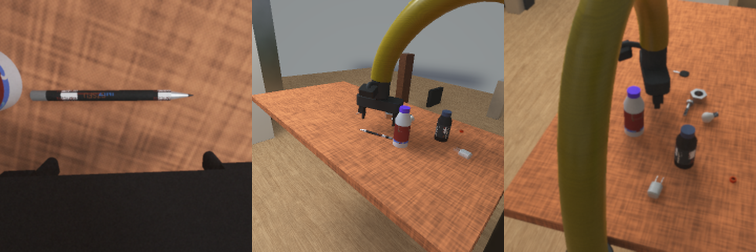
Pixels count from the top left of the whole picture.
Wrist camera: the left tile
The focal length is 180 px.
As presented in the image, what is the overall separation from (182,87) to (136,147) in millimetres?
63

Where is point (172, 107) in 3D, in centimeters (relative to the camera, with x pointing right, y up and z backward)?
(3.8, 1.5, -14.4)

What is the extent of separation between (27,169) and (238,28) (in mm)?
208

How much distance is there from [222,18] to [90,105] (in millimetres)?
116

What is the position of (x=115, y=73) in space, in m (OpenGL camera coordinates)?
(-0.008, 0.040, -0.138)

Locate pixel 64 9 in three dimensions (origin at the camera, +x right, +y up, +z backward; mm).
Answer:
(-42, 80, -125)

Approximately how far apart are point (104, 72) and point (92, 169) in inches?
3.42

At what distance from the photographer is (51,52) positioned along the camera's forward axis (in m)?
0.135

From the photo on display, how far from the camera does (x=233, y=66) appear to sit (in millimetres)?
131

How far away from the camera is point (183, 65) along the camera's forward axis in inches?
5.22

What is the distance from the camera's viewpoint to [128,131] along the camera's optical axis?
0.153 m

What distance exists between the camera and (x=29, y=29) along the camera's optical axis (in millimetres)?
131

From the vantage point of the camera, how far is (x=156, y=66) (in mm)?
134

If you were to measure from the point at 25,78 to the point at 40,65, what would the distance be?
16mm

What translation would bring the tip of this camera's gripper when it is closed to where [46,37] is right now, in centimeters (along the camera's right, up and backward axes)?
(-6.0, 9.1, 0.1)

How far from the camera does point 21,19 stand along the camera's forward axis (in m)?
0.129

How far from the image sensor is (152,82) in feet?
0.453

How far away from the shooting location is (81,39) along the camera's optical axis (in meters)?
0.131

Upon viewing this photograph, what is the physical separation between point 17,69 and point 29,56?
0.56 inches
